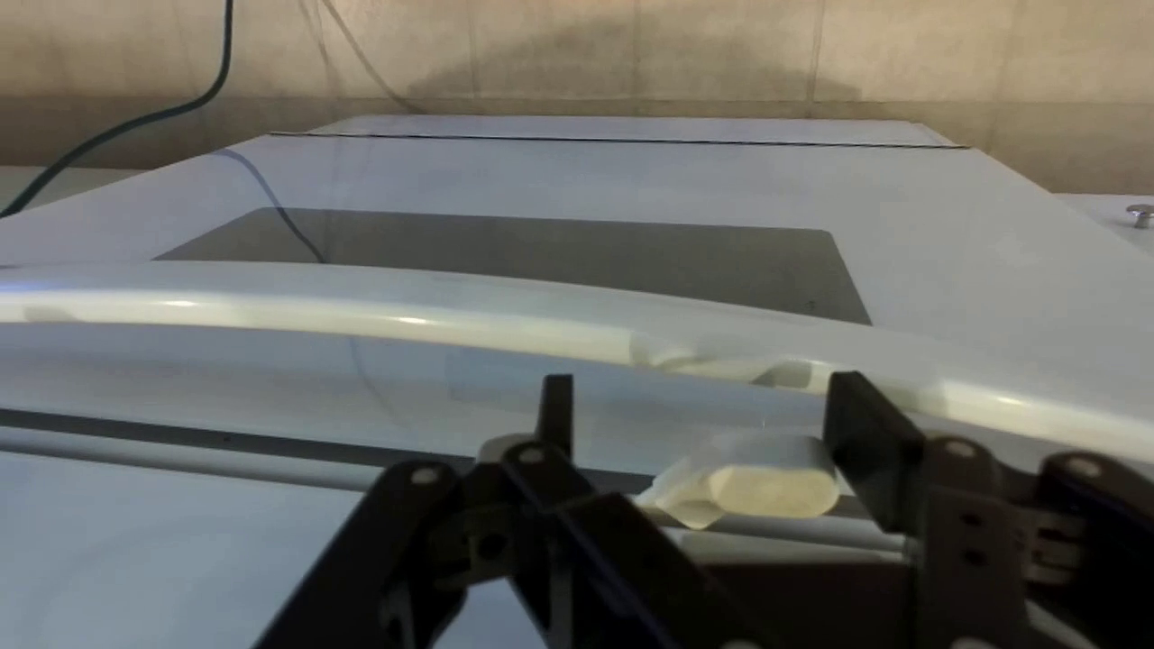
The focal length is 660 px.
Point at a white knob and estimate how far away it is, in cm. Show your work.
Location: (774, 493)
Opposite edges: (647, 489), (834, 469)
Size in the image = √((834 − 647)² + (489 − 469)²) = 188 px
Actual size ≈ 4.8 cm
Depth = focal length × actual size ÷ size in the image = 660 × 4.8 ÷ 188 = 16.9 cm
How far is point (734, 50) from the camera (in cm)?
89.3
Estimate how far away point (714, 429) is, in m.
0.237
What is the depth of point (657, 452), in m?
0.224
